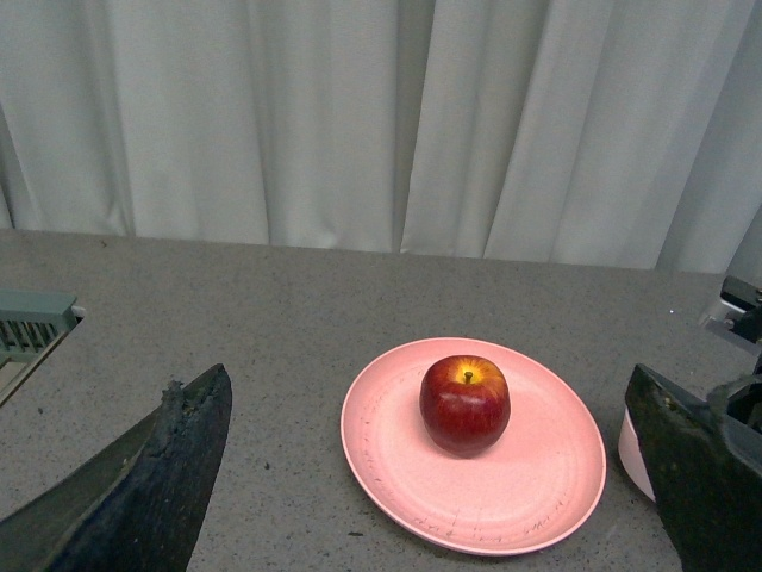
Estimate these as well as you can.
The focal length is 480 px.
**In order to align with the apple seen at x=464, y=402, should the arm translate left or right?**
Right for the apple seen at x=464, y=402.

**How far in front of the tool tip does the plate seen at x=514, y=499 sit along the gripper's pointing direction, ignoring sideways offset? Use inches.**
Estimated 6.7 inches.

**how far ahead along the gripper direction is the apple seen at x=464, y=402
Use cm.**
Still 20.5 centimeters.

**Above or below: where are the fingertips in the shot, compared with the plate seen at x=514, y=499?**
The fingertips appear above the plate seen at x=514, y=499 in the shot.

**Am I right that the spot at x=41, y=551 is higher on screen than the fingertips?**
No.

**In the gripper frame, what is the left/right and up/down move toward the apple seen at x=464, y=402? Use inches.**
In the gripper frame, pointing the fingers straight at the apple seen at x=464, y=402 calls for a shift of 2.3 inches to the right and 7.8 inches down.

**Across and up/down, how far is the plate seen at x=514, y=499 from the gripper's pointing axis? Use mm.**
Aligning the claw with the plate seen at x=514, y=499 in the end effector's frame takes 99 millimeters to the right and 269 millimeters down.

